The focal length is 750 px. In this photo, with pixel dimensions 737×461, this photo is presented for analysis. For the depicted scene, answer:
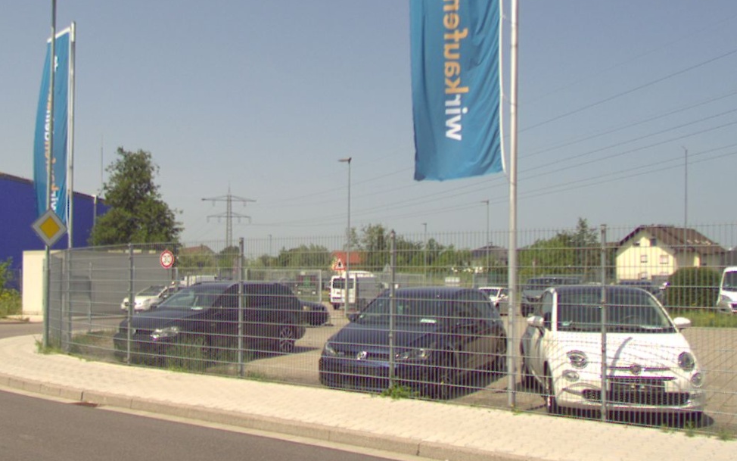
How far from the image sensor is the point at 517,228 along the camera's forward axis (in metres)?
9.01

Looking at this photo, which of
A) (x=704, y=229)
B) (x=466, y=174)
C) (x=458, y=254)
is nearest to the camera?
(x=704, y=229)

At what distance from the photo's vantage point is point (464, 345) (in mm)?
9261

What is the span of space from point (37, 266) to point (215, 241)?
2429 centimetres

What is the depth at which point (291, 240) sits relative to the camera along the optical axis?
10.7m

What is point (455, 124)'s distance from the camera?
1001cm

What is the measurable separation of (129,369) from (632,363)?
7482 mm

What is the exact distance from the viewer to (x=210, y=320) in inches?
444

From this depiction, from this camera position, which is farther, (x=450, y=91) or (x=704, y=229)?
(x=450, y=91)

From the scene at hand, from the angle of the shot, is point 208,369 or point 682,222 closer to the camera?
point 682,222

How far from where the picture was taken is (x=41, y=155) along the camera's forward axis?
18.1 m

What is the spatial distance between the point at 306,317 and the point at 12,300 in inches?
1209

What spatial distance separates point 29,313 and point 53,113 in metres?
20.6

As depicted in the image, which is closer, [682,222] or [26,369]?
[682,222]

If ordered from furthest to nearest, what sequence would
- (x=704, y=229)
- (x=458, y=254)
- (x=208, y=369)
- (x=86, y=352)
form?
(x=86, y=352)
(x=208, y=369)
(x=458, y=254)
(x=704, y=229)

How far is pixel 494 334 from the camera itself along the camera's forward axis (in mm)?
9209

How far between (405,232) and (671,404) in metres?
3.43

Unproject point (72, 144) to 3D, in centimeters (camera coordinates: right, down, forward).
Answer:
(-728, -210, 1782)

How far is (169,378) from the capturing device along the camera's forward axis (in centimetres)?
1083

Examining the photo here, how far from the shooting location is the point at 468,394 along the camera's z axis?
1119cm

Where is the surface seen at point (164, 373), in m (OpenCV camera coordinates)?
(-3.16, 2.18, 11.40)

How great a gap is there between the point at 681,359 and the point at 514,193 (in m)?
2.49

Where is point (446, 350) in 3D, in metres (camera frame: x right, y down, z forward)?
(0.92, 1.41, 9.42)
